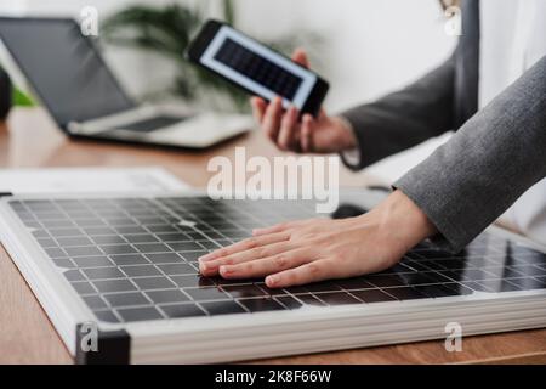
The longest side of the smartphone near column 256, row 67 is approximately 138 mm.
